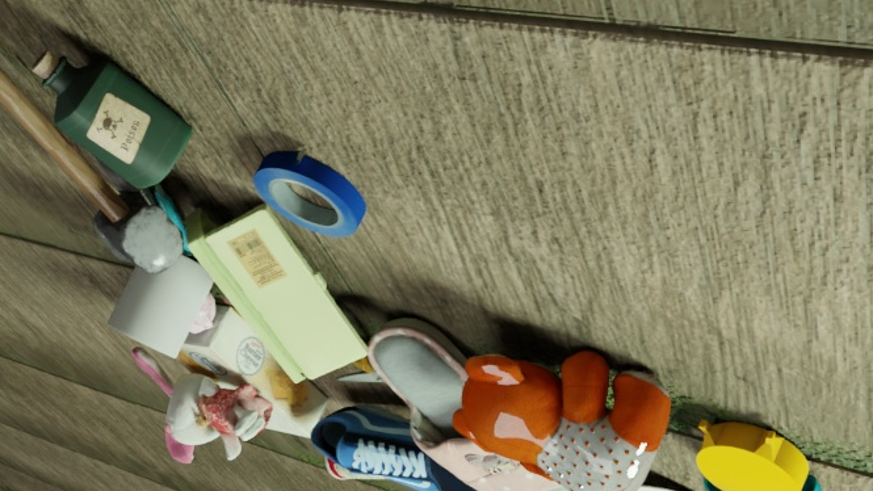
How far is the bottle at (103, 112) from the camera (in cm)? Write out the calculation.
Endpoints: (41, 57), (175, 166)
Real span ≈ 13.9 cm
Span in the image = √((175 − 41)² + (166 − 57)²) = 173 px
Focal length ≈ 1200 px
Distance from the camera = focal length × real span / span in the image = 1200 × 13.9 / 173 = 96.4 cm
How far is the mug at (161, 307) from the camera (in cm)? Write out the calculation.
Endpoints: (186, 256), (143, 346)
Real span ≈ 10.3 cm
Span in the image = √((186 − 143)² + (346 − 256)²) = 100 px
Distance from the camera = focal length × real span / span in the image = 1200 × 10.3 / 100 = 123.6 cm
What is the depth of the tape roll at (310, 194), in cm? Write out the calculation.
Endpoints: (258, 166), (361, 223)
Real span ≈ 9.6 cm
Span in the image = √((361 − 258)² + (223 − 166)²) = 118 px
Distance from the camera = focal length × real span / span in the image = 1200 × 9.6 / 118 = 97.6 cm
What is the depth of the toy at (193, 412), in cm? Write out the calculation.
Endpoints: (132, 358), (272, 406)
Real span ≈ 17.0 cm
Span in the image = √((272 − 132)² + (406 − 358)²) = 148 px
Distance from the camera = focal length × real span / span in the image = 1200 × 17.0 / 148 = 137.8 cm
